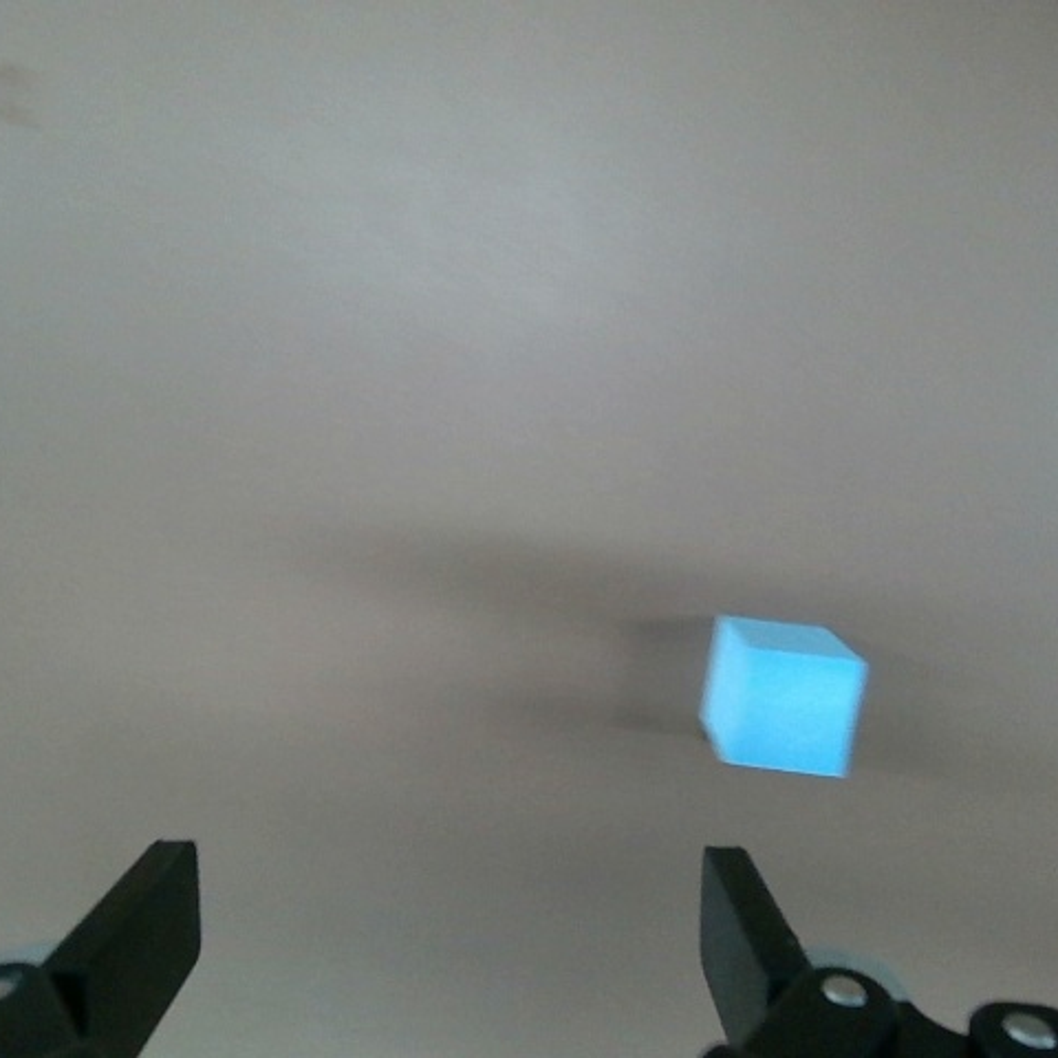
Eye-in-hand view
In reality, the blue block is 8.1 centimeters wide.
